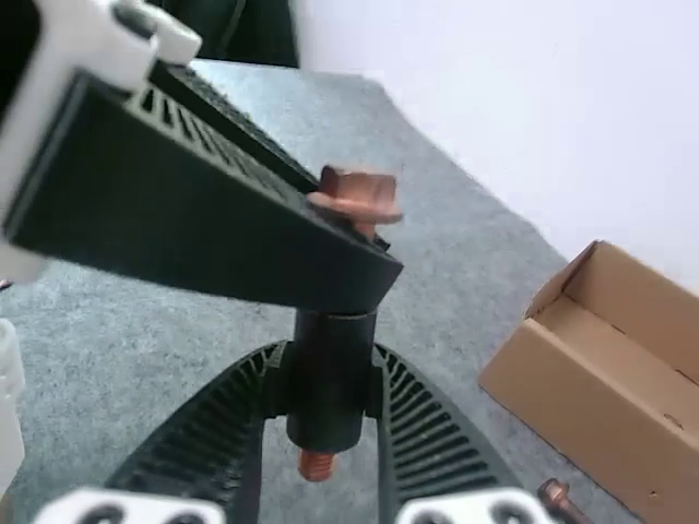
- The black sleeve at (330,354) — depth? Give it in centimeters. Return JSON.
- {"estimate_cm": 11.6}
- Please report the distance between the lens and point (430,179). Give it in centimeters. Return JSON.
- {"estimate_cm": 57.7}
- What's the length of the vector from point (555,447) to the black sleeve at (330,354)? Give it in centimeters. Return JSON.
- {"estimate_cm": 26.7}
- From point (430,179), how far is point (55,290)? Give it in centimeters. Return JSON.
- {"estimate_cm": 40.2}
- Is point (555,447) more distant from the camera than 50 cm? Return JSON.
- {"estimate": false}
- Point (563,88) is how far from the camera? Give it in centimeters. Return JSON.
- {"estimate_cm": 51.7}
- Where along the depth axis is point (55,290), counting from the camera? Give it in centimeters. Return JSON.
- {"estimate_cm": 29.9}
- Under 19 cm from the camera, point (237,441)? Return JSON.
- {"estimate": true}
